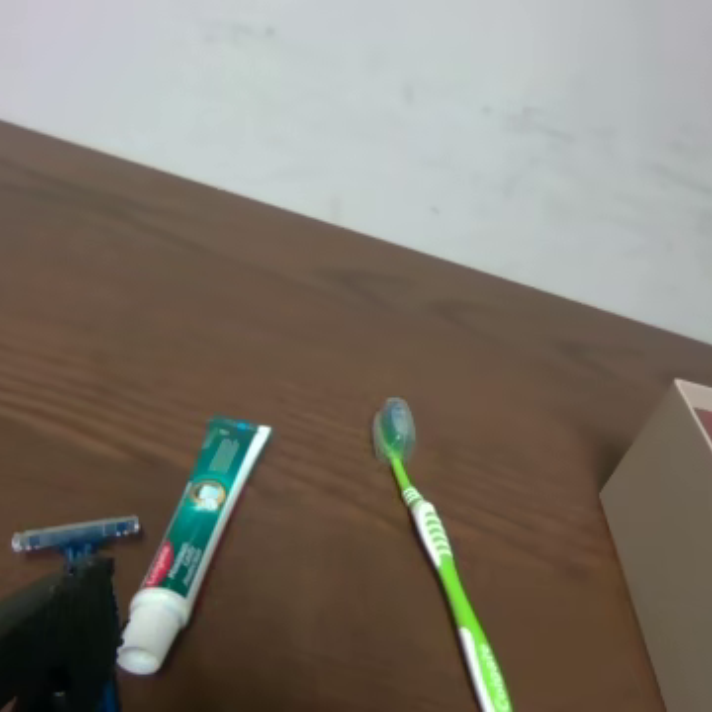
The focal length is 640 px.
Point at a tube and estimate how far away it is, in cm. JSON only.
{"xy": [234, 444], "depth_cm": 32.5}
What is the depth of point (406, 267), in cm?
58.0
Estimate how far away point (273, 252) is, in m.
0.529
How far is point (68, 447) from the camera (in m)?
0.305
